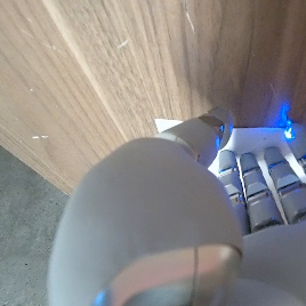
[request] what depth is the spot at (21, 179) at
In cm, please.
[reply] 98.2 cm
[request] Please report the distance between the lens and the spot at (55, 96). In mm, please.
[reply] 164 mm
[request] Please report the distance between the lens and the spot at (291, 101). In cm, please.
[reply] 12.1 cm
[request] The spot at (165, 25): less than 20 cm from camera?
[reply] yep
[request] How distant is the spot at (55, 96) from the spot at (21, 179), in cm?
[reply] 90.2 cm
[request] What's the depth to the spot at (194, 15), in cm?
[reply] 10.2 cm
